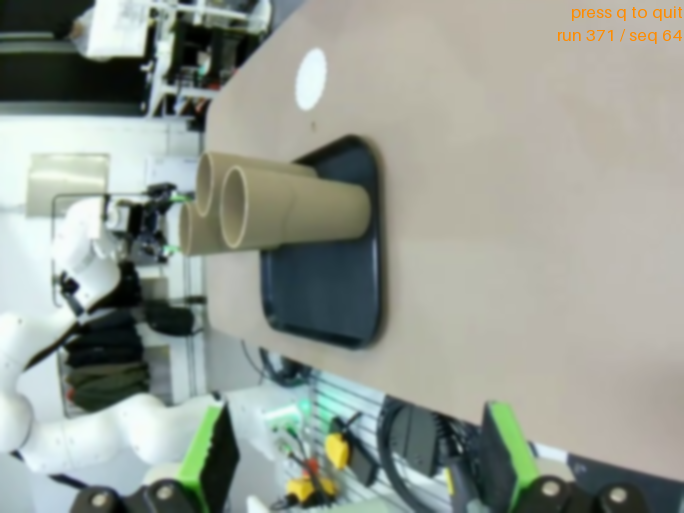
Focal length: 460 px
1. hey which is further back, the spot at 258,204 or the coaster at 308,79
the coaster at 308,79
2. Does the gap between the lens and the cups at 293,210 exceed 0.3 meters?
yes
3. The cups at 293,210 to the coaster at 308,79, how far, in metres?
0.30 meters
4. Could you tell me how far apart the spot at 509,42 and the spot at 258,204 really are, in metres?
0.28 meters
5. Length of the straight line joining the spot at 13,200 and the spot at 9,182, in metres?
0.17 meters
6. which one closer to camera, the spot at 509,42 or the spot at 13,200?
the spot at 509,42
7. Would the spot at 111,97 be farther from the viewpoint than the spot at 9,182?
yes
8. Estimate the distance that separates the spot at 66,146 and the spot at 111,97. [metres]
0.65 meters
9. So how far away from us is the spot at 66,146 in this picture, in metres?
3.55 meters
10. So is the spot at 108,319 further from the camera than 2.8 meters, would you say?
yes
